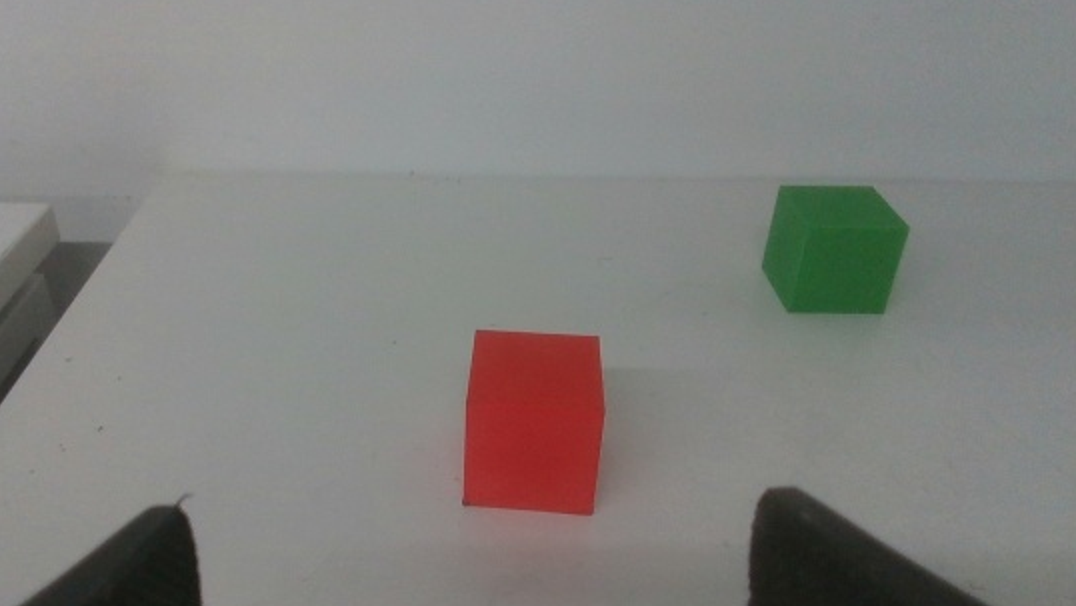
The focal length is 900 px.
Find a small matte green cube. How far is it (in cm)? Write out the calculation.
Position in the image: (835, 249)
Edges: (767, 250), (903, 250)
Size in the image = 903 - 767 = 136 px
Real size ≈ 7.0 cm
Depth = focal length × real size / size in the image = 900 × 7.0 / 136 = 46.3 cm
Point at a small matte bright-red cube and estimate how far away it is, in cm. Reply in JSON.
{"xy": [535, 423], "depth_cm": 32.9}
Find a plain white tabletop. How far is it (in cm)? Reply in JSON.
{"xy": [307, 313], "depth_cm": 47.7}
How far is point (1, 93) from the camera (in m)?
0.607
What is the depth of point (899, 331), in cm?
47.4
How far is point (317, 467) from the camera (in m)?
0.372
